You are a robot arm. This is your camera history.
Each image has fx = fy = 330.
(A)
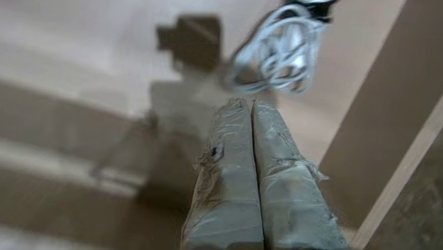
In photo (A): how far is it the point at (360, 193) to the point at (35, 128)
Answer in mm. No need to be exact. 332
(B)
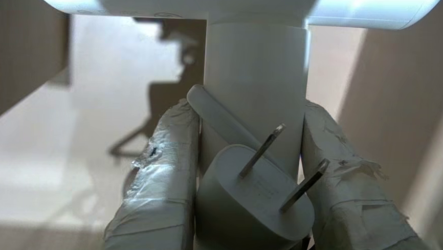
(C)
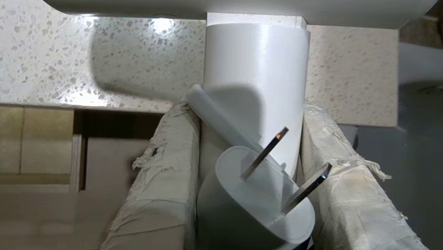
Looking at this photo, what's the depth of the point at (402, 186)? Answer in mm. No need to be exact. 1237
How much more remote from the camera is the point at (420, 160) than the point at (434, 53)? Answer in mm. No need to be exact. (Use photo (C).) 366
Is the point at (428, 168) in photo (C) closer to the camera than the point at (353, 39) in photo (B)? nope
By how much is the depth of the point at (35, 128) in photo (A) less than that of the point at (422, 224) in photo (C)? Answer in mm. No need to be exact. 859
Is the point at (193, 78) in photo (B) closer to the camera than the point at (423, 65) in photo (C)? yep
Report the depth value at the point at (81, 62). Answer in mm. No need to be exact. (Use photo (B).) 282
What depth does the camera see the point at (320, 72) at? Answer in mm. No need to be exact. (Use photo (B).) 316
